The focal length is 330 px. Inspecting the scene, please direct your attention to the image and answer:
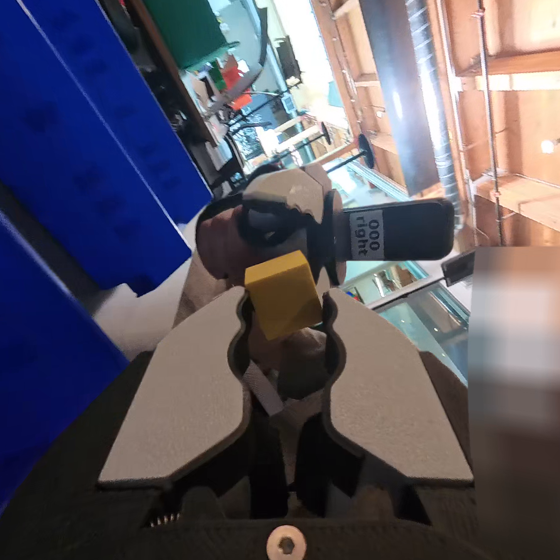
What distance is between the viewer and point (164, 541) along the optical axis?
0.046 metres

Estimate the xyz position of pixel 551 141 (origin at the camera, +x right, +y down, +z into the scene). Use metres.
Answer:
(2.448, -1.216, 3.097)

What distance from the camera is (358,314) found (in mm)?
107

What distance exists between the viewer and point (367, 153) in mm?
3990

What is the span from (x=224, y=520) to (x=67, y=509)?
29 mm

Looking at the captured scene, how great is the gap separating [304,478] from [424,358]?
27.8cm

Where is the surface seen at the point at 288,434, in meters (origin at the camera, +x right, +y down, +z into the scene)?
(0.013, 0.208, 0.425)

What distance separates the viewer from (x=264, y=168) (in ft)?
0.802

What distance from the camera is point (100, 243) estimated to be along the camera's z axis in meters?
0.305

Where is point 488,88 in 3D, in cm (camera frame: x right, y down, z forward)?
(189.0, -169.3, 317.8)

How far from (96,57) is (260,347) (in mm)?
384

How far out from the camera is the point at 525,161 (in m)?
3.822

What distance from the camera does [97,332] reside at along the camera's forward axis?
14.5 centimetres

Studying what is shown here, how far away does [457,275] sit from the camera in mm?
2751

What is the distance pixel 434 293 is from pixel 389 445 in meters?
5.315

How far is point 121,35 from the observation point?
1991mm

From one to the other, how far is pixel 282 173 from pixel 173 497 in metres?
0.153
